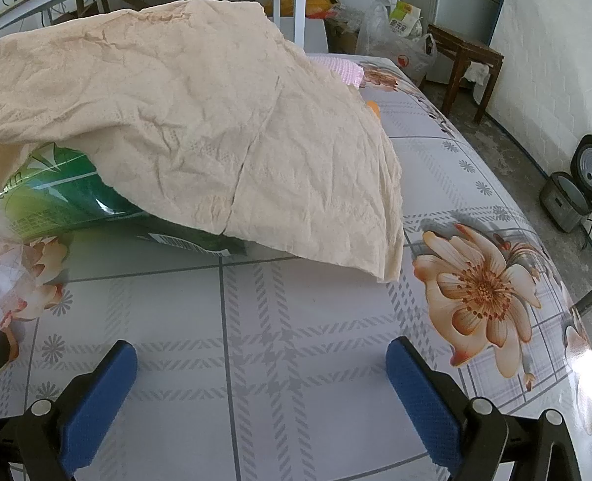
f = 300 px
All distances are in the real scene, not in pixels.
> How far from the point at (453, 239) is the point at (389, 410)?
Roughly 10.7 centimeters
> The point at (125, 330) from the point at (163, 355), distance?
Roughly 2.3 centimeters
> Tell me by how much the point at (465, 125) is farther from the camera than the point at (125, 330).
Roughly 130.5 centimeters
> Quick check: how far is the point at (127, 310) from the point at (465, 125)?
Roughly 179.8 centimeters
> Looking at this photo, what's the depth of the point at (163, 355)?
Roughly 11.3 centimeters
> How much distance separates the camera from the point at (453, 239)?
Roughly 16.4 centimeters
> Report the depth value at the point at (516, 199).
Roughly 106.5 centimeters
> Give the depth of the point at (389, 410) relative to the camera.
Roughly 10.5 centimeters
